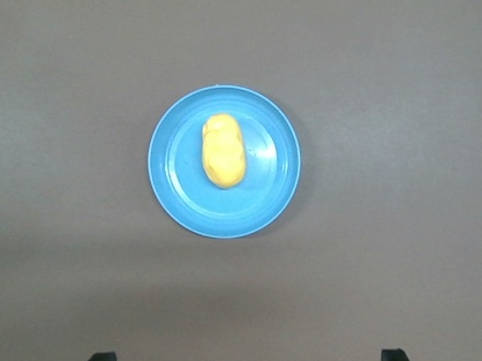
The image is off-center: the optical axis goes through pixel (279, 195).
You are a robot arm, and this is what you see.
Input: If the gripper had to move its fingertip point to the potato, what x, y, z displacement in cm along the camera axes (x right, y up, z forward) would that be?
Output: -5.9, 11.5, 38.7
